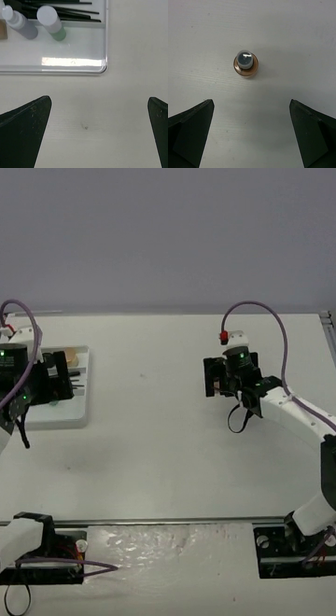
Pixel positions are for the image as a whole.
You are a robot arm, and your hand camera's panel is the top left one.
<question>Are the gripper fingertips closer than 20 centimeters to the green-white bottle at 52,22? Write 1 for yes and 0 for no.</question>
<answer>1</answer>
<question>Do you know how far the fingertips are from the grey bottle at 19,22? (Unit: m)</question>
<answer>0.214</answer>
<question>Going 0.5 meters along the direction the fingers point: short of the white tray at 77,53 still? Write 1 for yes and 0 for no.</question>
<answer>0</answer>
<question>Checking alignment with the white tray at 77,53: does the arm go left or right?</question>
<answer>left</answer>
